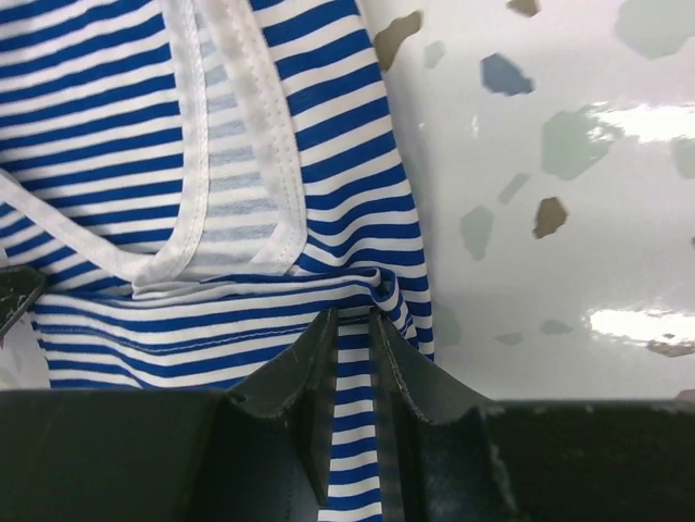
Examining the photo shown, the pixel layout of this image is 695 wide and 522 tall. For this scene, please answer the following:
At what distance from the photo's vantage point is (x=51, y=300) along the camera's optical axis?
201 mm

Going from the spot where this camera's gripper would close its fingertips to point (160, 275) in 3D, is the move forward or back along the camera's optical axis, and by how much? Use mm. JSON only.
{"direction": "forward", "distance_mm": 25}

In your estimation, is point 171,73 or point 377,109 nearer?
point 377,109

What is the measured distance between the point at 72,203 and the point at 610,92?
0.680ft

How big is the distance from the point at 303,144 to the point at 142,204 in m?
0.079

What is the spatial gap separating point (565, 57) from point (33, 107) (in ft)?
0.666

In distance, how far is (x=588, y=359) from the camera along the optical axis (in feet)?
0.441

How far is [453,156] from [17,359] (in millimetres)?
266

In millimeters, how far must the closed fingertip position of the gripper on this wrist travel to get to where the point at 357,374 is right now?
21

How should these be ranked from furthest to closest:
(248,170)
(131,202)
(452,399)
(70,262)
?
(70,262)
(131,202)
(248,170)
(452,399)

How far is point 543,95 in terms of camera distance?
11.9cm

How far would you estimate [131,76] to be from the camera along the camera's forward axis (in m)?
0.157

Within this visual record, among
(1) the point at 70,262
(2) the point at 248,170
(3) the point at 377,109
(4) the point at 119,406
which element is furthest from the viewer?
(1) the point at 70,262

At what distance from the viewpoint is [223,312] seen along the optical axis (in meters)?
0.162

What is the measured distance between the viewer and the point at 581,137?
0.119 m

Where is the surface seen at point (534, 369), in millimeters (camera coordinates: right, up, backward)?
(59, -34, -141)

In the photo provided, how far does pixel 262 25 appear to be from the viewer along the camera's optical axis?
0.437 ft

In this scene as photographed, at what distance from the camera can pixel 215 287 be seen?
0.161 meters

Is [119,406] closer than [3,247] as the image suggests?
Yes

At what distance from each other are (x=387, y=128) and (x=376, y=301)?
0.054 meters

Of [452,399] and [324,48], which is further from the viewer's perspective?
[324,48]

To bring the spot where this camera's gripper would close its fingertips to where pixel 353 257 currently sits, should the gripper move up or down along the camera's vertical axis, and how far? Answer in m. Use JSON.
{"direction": "up", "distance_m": 0.021}

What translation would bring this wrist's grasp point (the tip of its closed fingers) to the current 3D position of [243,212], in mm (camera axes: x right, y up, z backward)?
(-39, 38, -5)

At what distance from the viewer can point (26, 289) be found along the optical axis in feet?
0.634

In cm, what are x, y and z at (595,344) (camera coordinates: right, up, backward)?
(7.5, -2.4, -13.2)

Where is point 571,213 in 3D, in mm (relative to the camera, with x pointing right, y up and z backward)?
(63, 16, -125)

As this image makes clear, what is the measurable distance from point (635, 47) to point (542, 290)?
0.070 metres
